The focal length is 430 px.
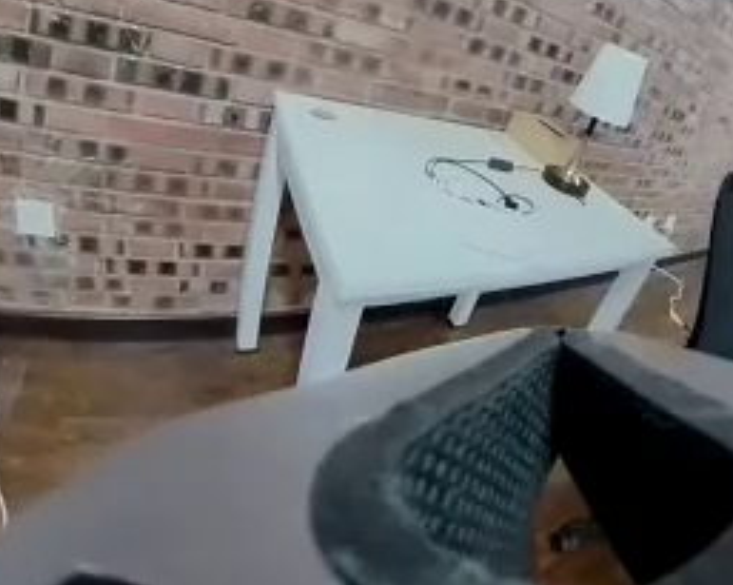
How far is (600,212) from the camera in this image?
35.39 inches

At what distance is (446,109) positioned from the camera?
42.63 inches

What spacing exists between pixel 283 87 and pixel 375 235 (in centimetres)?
51.2

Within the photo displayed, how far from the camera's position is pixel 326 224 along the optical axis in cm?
62.0

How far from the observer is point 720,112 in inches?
60.07

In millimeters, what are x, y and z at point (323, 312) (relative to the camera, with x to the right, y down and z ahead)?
(-57, 27, 636)

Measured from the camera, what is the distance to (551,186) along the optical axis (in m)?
0.95

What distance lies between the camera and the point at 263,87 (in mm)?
919

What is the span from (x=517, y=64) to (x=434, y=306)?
936 millimetres

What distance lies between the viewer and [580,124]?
1266 millimetres

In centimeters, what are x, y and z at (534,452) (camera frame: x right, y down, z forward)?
(3.8, 4.1, 10.5)

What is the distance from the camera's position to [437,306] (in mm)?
1665

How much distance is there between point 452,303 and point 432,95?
850 millimetres

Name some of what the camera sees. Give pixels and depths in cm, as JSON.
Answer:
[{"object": "lamp", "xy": [608, 95], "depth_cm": 77.8}]

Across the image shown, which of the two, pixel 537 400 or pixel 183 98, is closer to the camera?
pixel 537 400

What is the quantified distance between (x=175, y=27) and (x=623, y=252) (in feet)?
3.31

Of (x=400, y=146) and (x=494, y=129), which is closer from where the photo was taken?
(x=400, y=146)

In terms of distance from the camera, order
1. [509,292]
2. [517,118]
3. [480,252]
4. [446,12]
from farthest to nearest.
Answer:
[509,292], [517,118], [446,12], [480,252]
